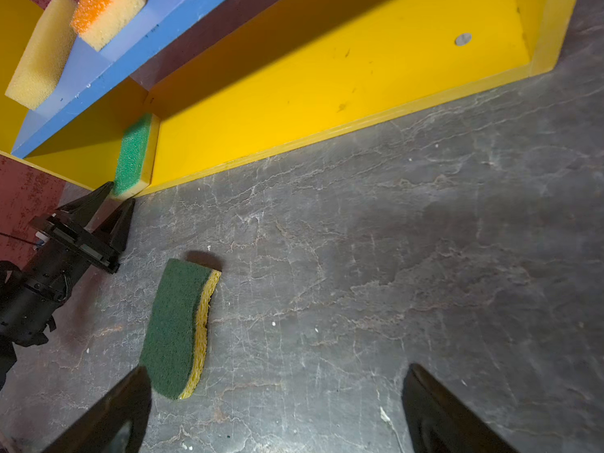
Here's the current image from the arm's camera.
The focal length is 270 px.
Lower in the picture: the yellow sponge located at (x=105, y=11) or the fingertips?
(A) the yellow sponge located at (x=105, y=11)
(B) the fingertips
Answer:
B
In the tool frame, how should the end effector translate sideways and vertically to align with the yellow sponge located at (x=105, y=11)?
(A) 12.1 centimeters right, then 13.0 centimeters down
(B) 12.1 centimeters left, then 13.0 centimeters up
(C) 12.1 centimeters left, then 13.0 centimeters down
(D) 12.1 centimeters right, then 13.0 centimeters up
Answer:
B
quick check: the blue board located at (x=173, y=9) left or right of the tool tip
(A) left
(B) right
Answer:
A
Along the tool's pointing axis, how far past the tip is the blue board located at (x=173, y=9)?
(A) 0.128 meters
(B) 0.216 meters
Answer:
A
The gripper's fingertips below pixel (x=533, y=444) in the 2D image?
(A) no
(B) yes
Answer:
A
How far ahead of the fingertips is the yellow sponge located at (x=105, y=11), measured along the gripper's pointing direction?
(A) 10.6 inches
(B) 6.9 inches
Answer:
B
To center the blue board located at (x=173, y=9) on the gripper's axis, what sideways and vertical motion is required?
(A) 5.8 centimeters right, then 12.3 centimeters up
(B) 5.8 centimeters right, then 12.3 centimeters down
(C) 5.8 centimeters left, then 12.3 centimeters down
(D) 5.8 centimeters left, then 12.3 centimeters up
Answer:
D
